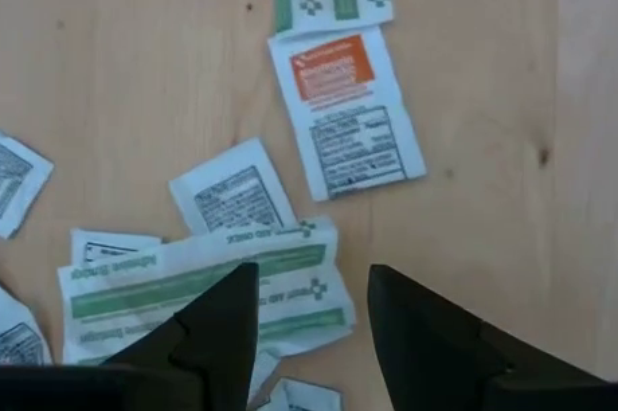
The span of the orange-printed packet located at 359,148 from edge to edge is 3 cm.
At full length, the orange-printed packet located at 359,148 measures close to 5 cm.
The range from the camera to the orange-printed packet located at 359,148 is 13 cm.
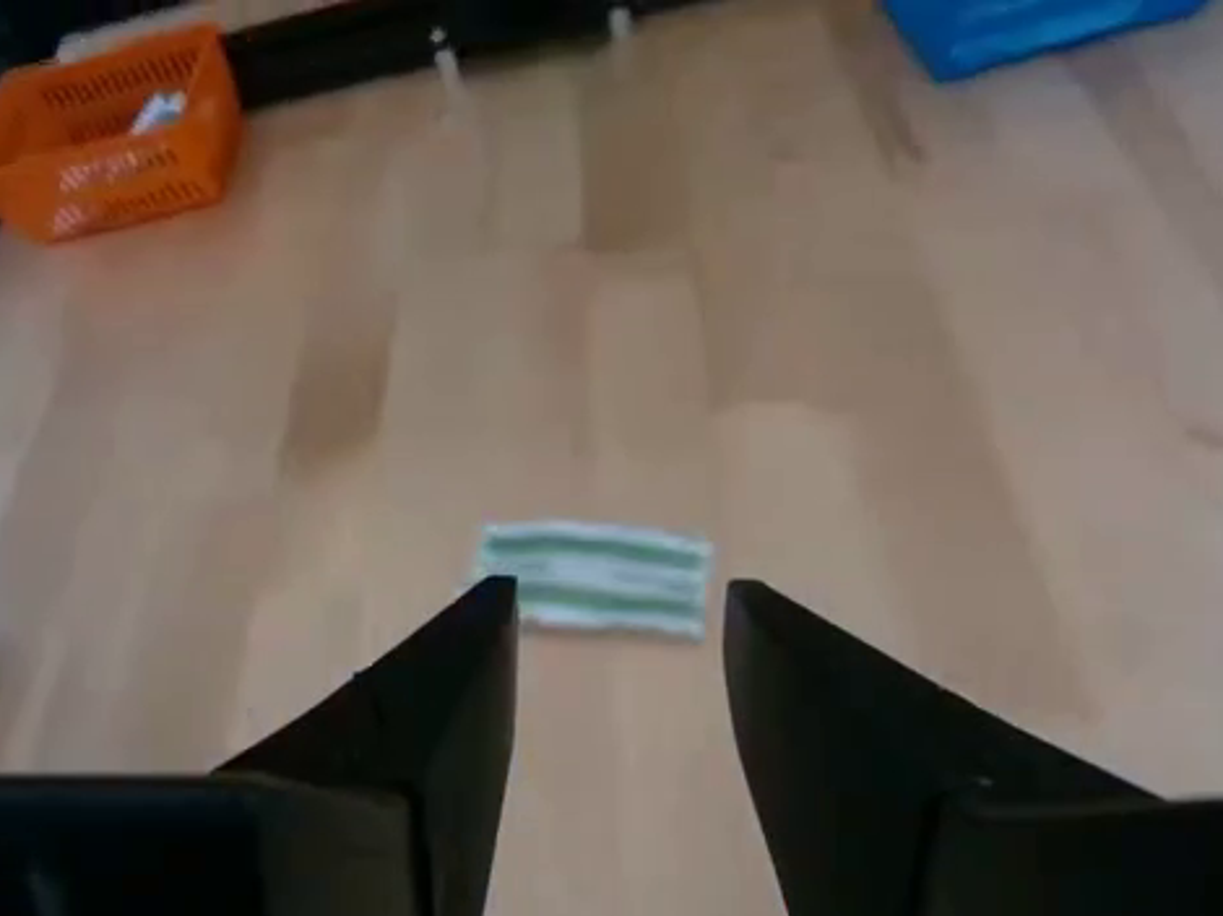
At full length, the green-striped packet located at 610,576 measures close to 9 cm.
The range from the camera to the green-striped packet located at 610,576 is 30 cm.
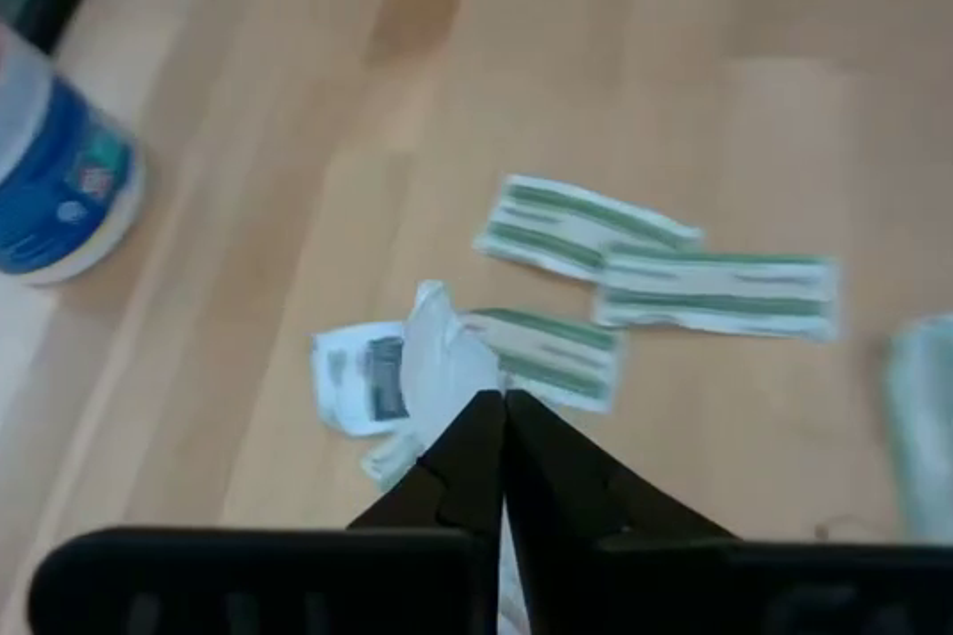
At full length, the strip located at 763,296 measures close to 9 cm.
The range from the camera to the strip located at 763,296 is 22 cm.
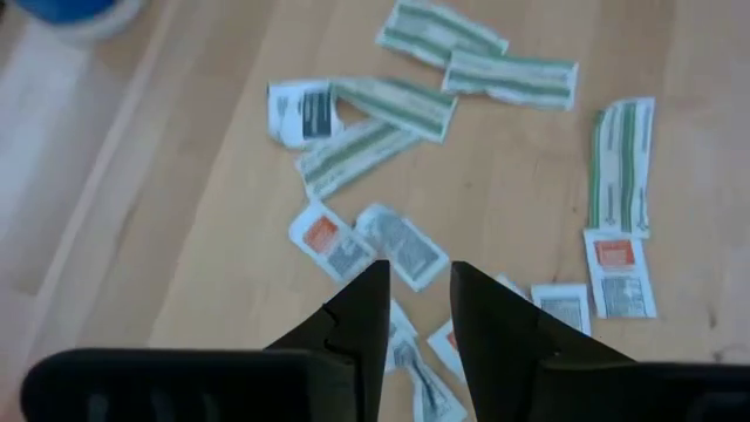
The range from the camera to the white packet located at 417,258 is 24 cm.
